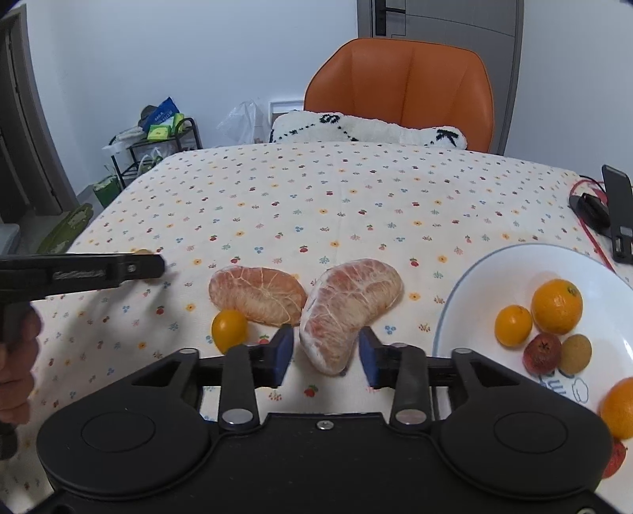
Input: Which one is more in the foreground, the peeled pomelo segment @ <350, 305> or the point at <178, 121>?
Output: peeled pomelo segment @ <350, 305>
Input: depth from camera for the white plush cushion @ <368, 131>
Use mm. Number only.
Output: 612
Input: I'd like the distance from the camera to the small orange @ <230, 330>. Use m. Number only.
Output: 0.166
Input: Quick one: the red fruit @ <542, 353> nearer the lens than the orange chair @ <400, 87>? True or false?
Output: true
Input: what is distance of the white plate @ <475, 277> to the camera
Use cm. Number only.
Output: 16.1
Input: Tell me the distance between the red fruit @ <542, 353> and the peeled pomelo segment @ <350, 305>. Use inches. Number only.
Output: 4.8
